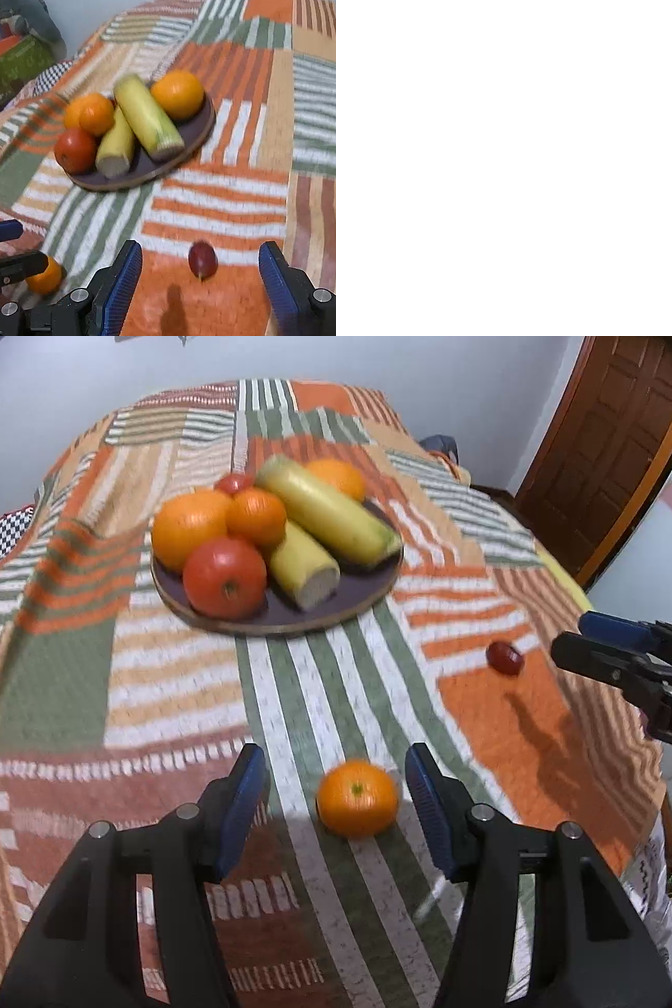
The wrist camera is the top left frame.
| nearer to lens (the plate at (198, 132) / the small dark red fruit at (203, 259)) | the small dark red fruit |
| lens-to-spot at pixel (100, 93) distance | 40.1 cm |
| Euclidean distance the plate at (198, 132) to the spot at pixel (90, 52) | 36.6 cm |
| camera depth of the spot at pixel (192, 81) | 27.3 cm |
